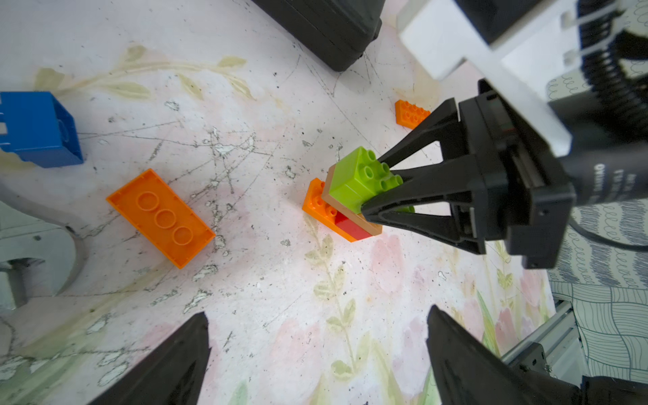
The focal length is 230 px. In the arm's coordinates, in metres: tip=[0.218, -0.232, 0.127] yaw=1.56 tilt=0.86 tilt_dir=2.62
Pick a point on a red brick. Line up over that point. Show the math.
Red brick: at (351, 227)
Where the gripper would land: (252, 293)
Gap right in the picture ~ 0.073 m
Gap up in the picture ~ 0.051 m
Picture right, in the arm's axes = (cos(yaw), sin(yaw)) = (cos(1.56), sin(1.56)) = (0.011, 1.000)
Picture up, in the arm's axes = (-sin(yaw), cos(yaw)) = (-1.000, 0.011)
Move = gap right * picture right + gap up * picture up = 0.073 * (0.011, 1.000) + 0.051 * (-1.000, 0.011) = (-0.050, 0.074) m
Target = tip + move = (0.218, -0.232) + (-0.050, 0.074) = (0.168, -0.158) m
Length of the move = sqrt((-0.050)**2 + 0.074**2) = 0.089 m
Already lined up (within 0.02 m)? 0.089 >= 0.02, so no
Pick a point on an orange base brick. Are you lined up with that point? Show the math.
Orange base brick: at (317, 201)
Where the gripper would land: (252, 293)
Gap right in the picture ~ 0.040 m
Gap up in the picture ~ 0.070 m
Picture right, in the arm's axes = (cos(yaw), sin(yaw)) = (cos(1.56), sin(1.56)) = (0.011, 1.000)
Picture up, in the arm's axes = (-sin(yaw), cos(yaw)) = (-1.000, 0.011)
Move = gap right * picture right + gap up * picture up = 0.040 * (0.011, 1.000) + 0.070 * (-1.000, 0.011) = (-0.070, 0.041) m
Target = tip + move = (0.218, -0.232) + (-0.070, 0.041) = (0.148, -0.191) m
Length of the move = sqrt((-0.070)**2 + 0.041**2) = 0.081 m
Lined up (within 0.02 m)? 0.081 >= 0.02, so no
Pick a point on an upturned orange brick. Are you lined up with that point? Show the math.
Upturned orange brick: at (159, 217)
Where the gripper would land: (252, 293)
Gap right in the picture ~ -0.072 m
Gap up in the picture ~ 0.052 m
Picture right, in the arm's axes = (cos(yaw), sin(yaw)) = (cos(1.56), sin(1.56)) = (0.011, 1.000)
Picture up, in the arm's axes = (-sin(yaw), cos(yaw)) = (-1.000, 0.011)
Move = gap right * picture right + gap up * picture up = -0.072 * (0.011, 1.000) + 0.052 * (-1.000, 0.011) = (-0.053, -0.071) m
Target = tip + move = (0.218, -0.232) + (-0.053, -0.071) = (0.165, -0.303) m
Length of the move = sqrt((-0.053)**2 + (-0.071)**2) = 0.089 m
Lined up (within 0.02 m)? 0.089 >= 0.02, so no
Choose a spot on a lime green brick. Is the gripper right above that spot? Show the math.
Lime green brick: at (352, 184)
Where the gripper would land: (252, 293)
Gap right in the picture ~ 0.044 m
Gap up in the picture ~ 0.072 m
Picture right, in the arm's axes = (cos(yaw), sin(yaw)) = (cos(1.56), sin(1.56)) = (0.011, 1.000)
Picture up, in the arm's axes = (-sin(yaw), cos(yaw)) = (-1.000, 0.011)
Move = gap right * picture right + gap up * picture up = 0.044 * (0.011, 1.000) + 0.072 * (-1.000, 0.011) = (-0.072, 0.045) m
Target = tip + move = (0.218, -0.232) + (-0.072, 0.045) = (0.146, -0.187) m
Length of the move = sqrt((-0.072)**2 + 0.045**2) = 0.085 m
Lined up (within 0.02 m)? 0.085 >= 0.02, so no
